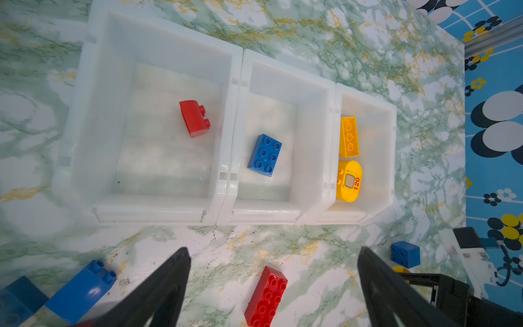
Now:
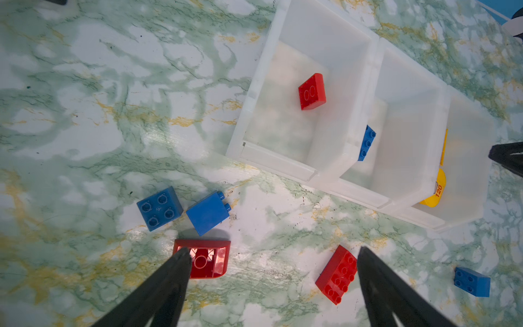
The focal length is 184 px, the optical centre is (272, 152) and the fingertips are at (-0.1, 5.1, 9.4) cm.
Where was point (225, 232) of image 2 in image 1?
[118, 302]
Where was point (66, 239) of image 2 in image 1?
out of view
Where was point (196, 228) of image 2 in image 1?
[65, 317]
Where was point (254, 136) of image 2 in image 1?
[134, 184]
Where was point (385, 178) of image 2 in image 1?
[298, 188]
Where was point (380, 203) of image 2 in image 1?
[295, 216]
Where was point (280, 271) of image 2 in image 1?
[199, 317]
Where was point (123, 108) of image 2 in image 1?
out of view
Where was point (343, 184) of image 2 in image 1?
[243, 213]
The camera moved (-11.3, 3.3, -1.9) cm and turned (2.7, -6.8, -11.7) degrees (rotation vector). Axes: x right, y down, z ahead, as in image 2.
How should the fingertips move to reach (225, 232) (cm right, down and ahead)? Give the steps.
In image 1: (118, 302)
Lens distortion: small
Corrected for the turn = (118, 302) rotated by (-2.7, 6.8, 11.7) degrees = (122, 271)
Disparity in x = 122 - 225 = -103 px
Pixels from centre = 122 - 272 = -150 px
Depth = (focal length * move right - pixels from centre * move ahead) / disparity = (184 * (-11.3) - (-150) * (-1.9)) / (-103) = (-2079.2 - 285) / (-103) = -2364.2 / (-103) = 23.0 cm
Right of the camera ≈ -5.8 cm
Down from the camera ≈ 9.4 cm
From the fingertips = (right, down, depth) - fingertips = (-5.8, 9.4, 23.0) - (-0.1, 5.1, 9.4) = (-5.7, 4.3, 13.6) cm
Between the fingers? no
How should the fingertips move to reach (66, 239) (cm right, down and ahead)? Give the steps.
In image 1: out of view, so can't triangulate
Depth ≈ 18.6 cm
Right of the camera ≈ -20.9 cm
Down from the camera ≈ 8.3 cm
From the fingertips = (right, down, depth) - fingertips = (-20.9, 8.3, 18.6) - (-0.1, 5.1, 9.4) = (-20.8, 3.2, 9.2) cm
Between the fingers? no
